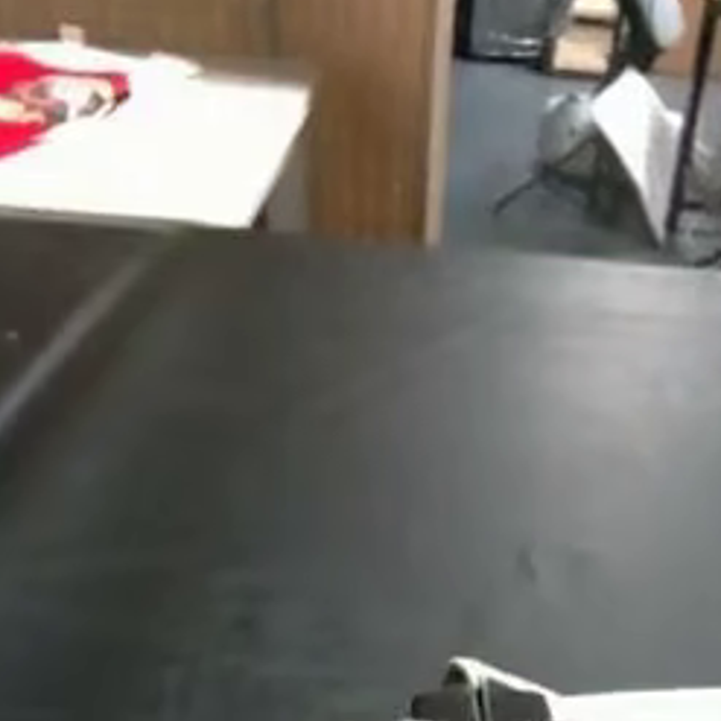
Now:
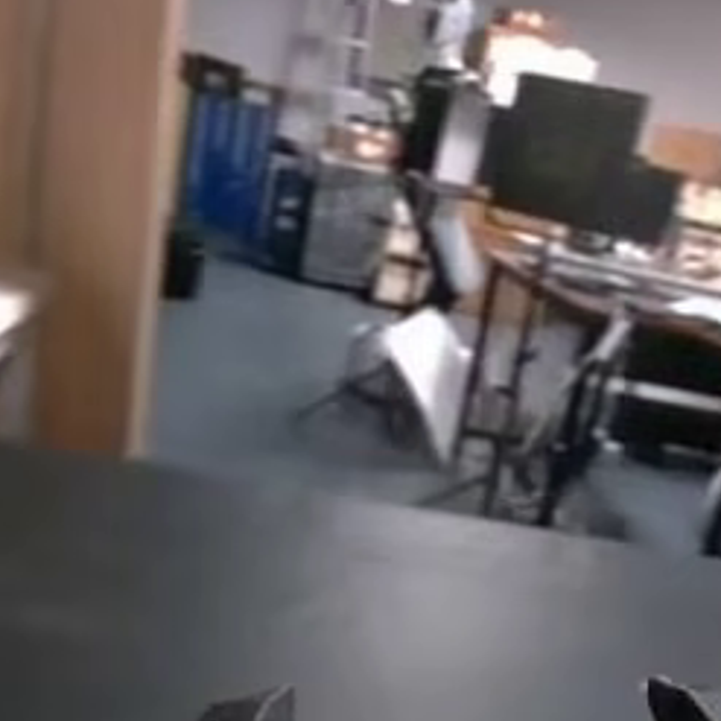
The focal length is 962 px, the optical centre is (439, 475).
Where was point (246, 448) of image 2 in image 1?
[456, 243]
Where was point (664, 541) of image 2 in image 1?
out of view
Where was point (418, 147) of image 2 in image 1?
out of view
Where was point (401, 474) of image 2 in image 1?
[619, 256]
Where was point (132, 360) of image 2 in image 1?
[426, 149]
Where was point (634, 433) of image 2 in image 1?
out of view
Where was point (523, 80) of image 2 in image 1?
out of view
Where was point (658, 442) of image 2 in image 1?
out of view
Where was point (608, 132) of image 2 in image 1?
out of view
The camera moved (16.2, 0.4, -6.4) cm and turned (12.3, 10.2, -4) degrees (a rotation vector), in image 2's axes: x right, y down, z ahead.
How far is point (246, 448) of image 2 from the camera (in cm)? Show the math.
Same point in image 1: (456, 243)
Lens distortion: small
Corrected for the turn = (456, 243) rotated by (-12.3, -10.2, 4) degrees = (294, 449)
Parallax in x = 294 - 246 = 48 px
Pixels from centre = 294 - 439 = -145 px
Depth = (focal length · move right - pixels from centre · move ahead) / parallax = (962 · 16.2 - (-145) · (-6.4)) / 48 = (15584.4 - 928) / 48 = 14656.4 / 48 = 305.3 cm
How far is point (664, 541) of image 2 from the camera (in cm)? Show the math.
Same point in image 1: out of view, so can't triangulate
Estimated depth ≈ 310.3 cm
